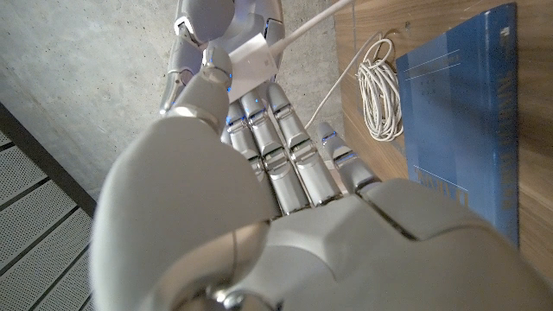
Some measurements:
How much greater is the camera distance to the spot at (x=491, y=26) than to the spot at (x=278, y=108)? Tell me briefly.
by 4.3 centimetres

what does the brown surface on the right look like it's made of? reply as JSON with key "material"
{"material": "wood"}

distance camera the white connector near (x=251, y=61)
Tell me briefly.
Approximately 11.9 centimetres.

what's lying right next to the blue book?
A coiled pale cable is lying next to the blue book.

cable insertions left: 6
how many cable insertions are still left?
There are 6 cable insertions left.

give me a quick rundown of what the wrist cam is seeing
A silvery robot hand fills the foreground, with its fingers near a white plug-like piece on a white cable. Off to the right there's a blue book and a coiled pale cable on a wood-look surface. The background has a grey concrete-like surface and some perforated panels.

